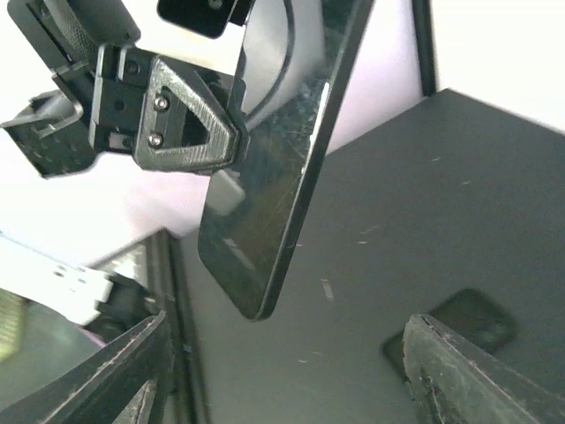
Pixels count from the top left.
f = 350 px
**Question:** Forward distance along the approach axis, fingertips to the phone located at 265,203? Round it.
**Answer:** Around 2 in

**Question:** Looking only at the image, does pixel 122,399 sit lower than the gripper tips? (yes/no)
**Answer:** Yes

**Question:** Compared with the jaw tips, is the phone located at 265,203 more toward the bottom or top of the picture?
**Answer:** Top

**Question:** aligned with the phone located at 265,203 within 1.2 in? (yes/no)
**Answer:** Yes

